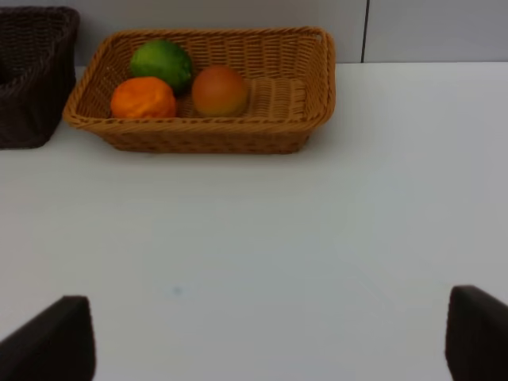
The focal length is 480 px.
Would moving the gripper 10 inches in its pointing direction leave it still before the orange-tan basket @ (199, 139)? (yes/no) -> Yes
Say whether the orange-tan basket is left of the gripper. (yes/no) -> Yes
